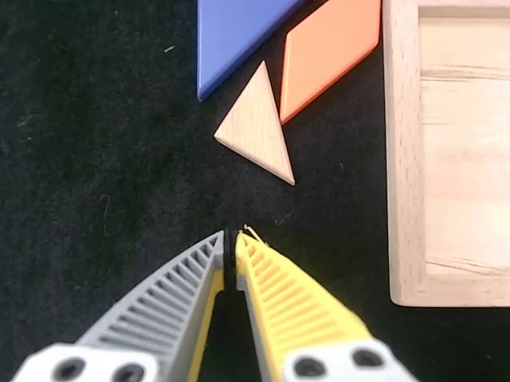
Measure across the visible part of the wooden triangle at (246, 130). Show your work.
Actual size ≈ 2.8 cm
Edges: (215, 138), (280, 122)
Size in pixels = √((280 − 215)² + (138 − 122)²) = 67 px
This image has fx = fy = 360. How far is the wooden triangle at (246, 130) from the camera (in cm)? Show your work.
Distance = focal length × actual size ÷ size in pixels = 360 × 2.8 ÷ 67 = 15.0 cm
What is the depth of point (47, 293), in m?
0.142
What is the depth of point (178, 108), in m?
0.152
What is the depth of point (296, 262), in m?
0.142
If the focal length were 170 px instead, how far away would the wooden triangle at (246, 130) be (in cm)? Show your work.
Distance = focal length × actual size ÷ size in pixels = 170 × 2.8 ÷ 67 = 7.1 cm
